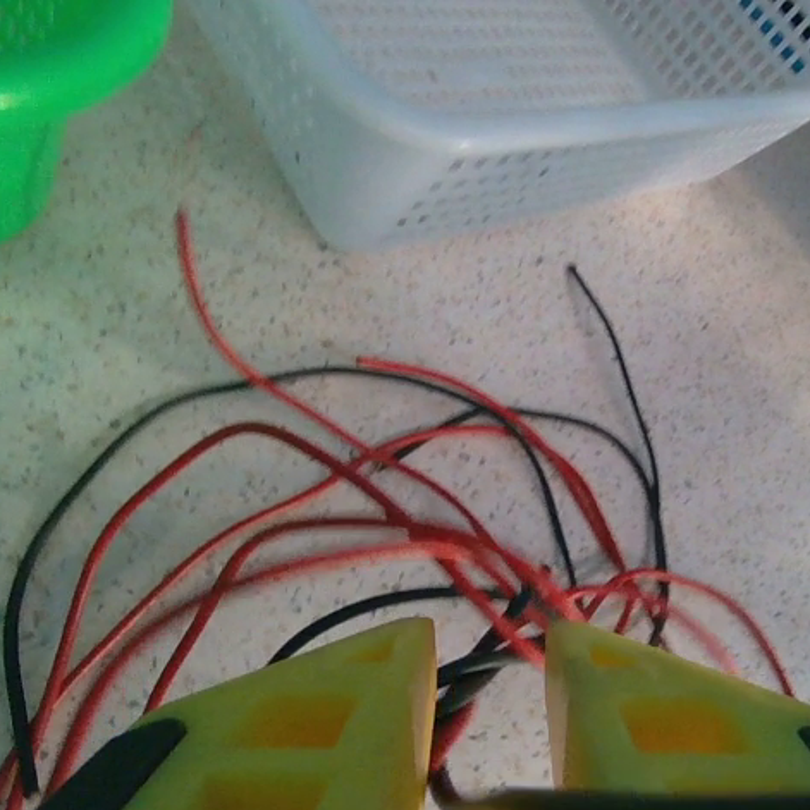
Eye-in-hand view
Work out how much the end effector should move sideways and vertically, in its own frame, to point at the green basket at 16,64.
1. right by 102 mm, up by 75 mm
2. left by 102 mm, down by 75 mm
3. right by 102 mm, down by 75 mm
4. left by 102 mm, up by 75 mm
4.

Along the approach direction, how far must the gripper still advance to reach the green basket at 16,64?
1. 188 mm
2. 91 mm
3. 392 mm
2.

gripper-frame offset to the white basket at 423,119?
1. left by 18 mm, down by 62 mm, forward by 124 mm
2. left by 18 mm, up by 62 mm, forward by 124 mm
2.

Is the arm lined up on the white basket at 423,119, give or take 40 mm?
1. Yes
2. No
2.

